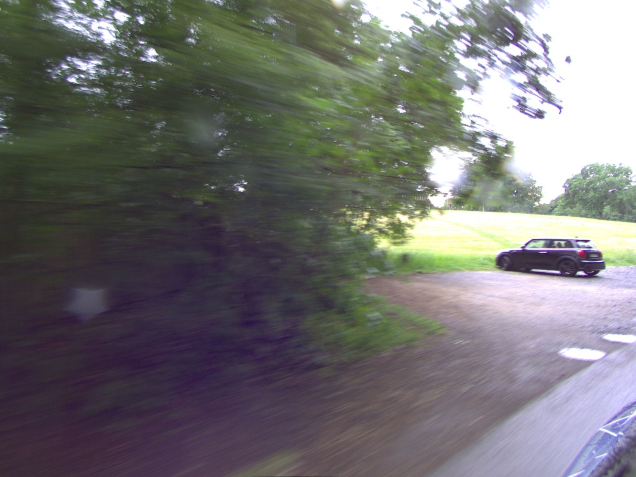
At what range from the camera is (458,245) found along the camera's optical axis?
26924 millimetres

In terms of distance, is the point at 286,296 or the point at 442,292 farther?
the point at 442,292

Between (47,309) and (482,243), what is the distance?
91.3 feet

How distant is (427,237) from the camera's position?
105 ft

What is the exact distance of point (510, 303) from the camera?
9.22 meters

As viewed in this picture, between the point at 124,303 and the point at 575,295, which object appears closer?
the point at 124,303

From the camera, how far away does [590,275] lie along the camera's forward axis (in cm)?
1496

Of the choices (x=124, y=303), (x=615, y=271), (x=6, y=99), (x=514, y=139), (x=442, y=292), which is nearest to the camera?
(x=6, y=99)

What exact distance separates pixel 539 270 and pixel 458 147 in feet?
43.9

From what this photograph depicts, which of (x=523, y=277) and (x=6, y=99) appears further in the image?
(x=523, y=277)

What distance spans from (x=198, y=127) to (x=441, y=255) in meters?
17.3

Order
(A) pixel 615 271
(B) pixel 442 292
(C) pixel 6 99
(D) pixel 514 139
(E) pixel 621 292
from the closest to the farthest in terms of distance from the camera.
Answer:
1. (C) pixel 6 99
2. (D) pixel 514 139
3. (B) pixel 442 292
4. (E) pixel 621 292
5. (A) pixel 615 271

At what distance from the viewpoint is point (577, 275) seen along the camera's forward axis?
1489 cm

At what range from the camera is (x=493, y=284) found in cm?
1228

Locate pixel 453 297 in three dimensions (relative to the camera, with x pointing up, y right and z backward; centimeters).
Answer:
(-137, 329, -983)

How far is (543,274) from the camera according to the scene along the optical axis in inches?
615

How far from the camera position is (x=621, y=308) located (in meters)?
8.99

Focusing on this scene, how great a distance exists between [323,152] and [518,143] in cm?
285

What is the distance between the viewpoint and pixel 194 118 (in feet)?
9.08

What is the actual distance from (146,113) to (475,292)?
9.58 metres

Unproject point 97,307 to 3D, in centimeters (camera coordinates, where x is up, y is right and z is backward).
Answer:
(-130, -431, -747)

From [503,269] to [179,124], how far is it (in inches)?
661

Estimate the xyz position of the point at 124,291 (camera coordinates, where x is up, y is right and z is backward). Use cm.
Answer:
(-102, -385, -761)
